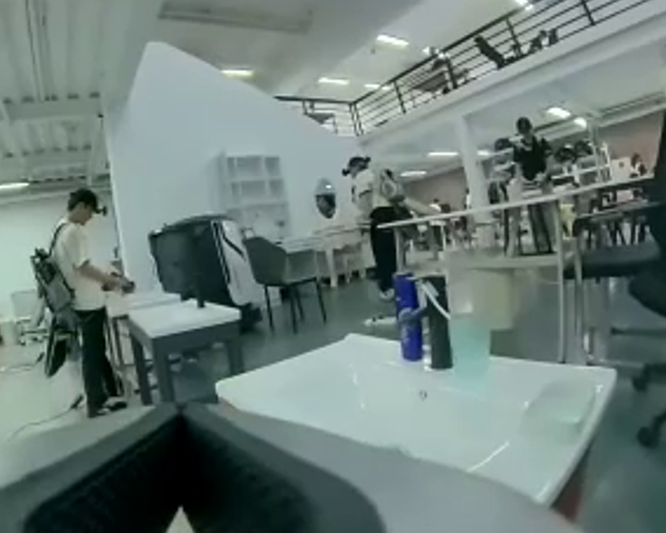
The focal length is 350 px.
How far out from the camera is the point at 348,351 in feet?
2.915

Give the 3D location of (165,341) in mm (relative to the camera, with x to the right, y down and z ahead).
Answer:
(-617, 303, 1241)

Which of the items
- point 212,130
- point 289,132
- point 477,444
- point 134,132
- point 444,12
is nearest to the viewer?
point 477,444

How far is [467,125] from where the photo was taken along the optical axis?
18.970ft

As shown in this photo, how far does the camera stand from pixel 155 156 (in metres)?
3.157

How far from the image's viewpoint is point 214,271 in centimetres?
273.9

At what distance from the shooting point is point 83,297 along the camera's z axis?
185.6cm

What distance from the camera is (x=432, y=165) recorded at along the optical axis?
271.72 inches

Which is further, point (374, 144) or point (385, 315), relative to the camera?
point (374, 144)

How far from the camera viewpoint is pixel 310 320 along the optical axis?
3.201 m

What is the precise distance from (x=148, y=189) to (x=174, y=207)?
0.509 meters

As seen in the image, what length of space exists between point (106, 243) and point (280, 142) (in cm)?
261.9

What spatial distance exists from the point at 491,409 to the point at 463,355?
0.385 feet

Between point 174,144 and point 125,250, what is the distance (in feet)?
4.538

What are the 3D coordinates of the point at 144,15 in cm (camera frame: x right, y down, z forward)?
(-102.3, -154.3, 161.3)

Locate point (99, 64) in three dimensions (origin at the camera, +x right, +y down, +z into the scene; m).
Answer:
(-1.835, -1.727, 2.222)

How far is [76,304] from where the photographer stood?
183.2 cm

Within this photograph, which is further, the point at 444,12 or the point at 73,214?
the point at 444,12

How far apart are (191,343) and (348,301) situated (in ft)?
8.471

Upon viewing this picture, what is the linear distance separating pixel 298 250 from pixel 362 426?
12.449 feet

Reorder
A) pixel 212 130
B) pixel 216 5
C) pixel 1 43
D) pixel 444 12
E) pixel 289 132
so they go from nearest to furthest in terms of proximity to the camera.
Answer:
pixel 1 43
pixel 212 130
pixel 289 132
pixel 216 5
pixel 444 12

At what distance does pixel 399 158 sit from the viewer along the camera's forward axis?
22.485 feet

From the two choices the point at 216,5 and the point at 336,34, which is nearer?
the point at 216,5
